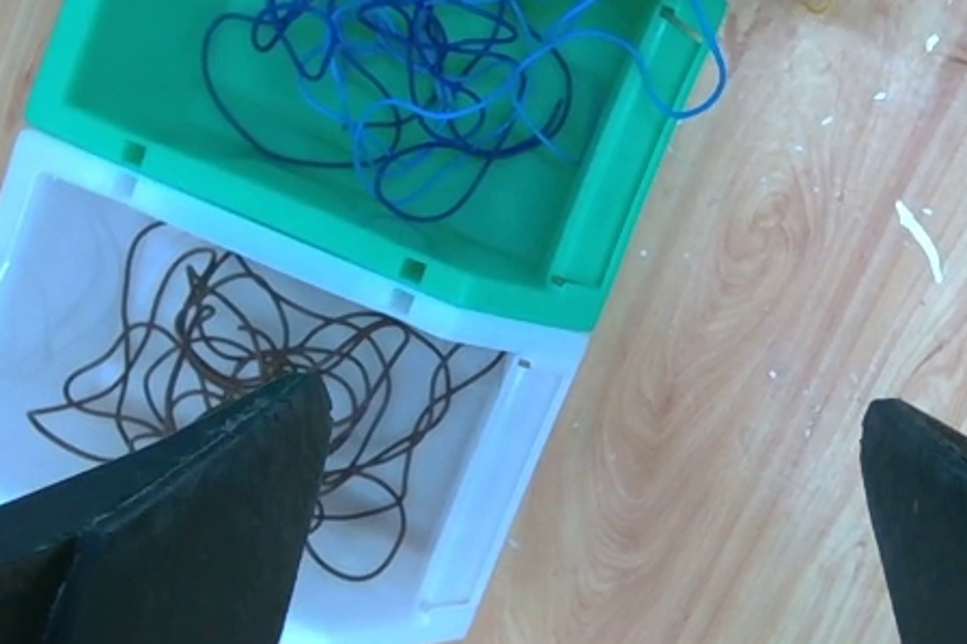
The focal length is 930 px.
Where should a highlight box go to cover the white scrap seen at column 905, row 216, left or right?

right

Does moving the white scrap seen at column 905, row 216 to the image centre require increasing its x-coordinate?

no

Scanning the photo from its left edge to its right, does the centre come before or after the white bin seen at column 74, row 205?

after

